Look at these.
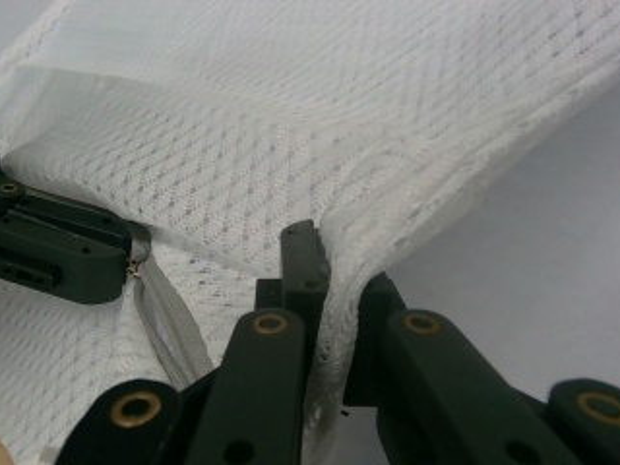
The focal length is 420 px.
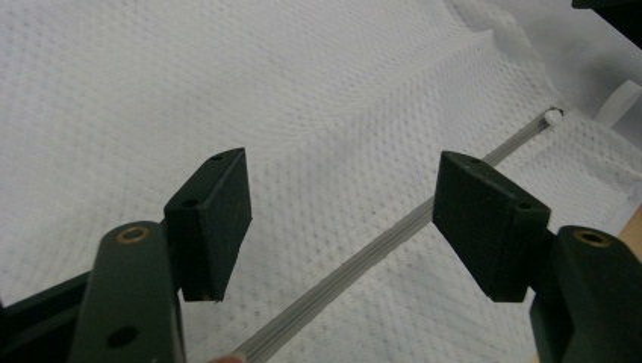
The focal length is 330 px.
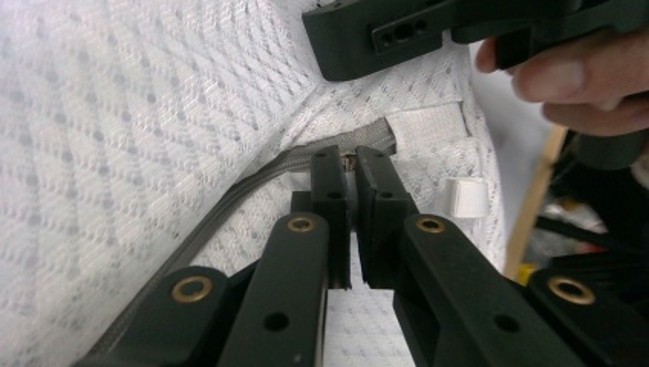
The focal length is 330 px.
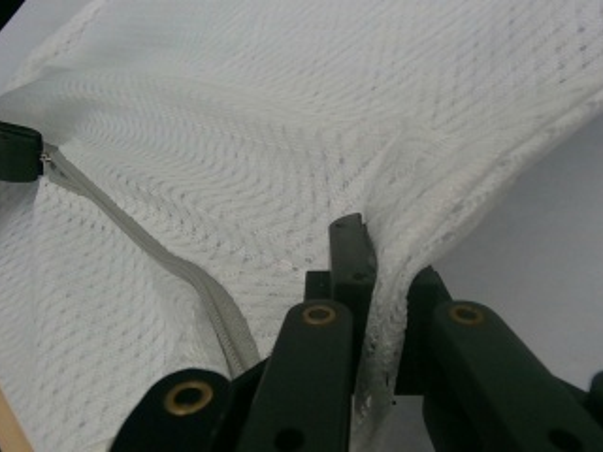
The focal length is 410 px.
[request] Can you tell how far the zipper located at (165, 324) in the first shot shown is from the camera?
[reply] approximately 0.147 m
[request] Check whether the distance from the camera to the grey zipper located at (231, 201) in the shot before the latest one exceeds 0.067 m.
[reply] yes
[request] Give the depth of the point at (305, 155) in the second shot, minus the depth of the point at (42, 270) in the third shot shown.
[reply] 0.107 m
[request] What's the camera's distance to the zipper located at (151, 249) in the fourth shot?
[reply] approximately 0.188 m
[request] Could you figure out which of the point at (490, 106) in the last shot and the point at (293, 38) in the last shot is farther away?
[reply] the point at (293, 38) in the last shot
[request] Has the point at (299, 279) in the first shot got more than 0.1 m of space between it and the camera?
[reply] no
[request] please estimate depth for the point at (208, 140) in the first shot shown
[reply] approximately 0.164 m
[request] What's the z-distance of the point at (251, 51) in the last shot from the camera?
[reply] approximately 0.217 m
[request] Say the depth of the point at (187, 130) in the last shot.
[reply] approximately 0.213 m
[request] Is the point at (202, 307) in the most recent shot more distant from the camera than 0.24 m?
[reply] no
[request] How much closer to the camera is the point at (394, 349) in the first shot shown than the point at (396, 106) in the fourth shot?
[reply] 0.093 m
